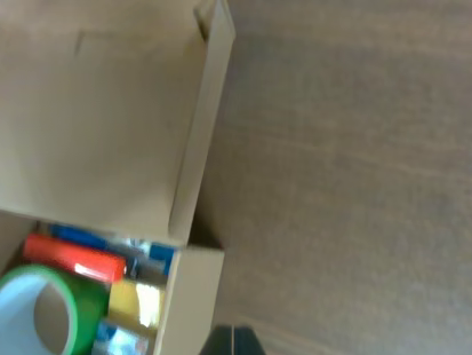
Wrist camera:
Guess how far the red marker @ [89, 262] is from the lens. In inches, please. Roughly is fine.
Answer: 12
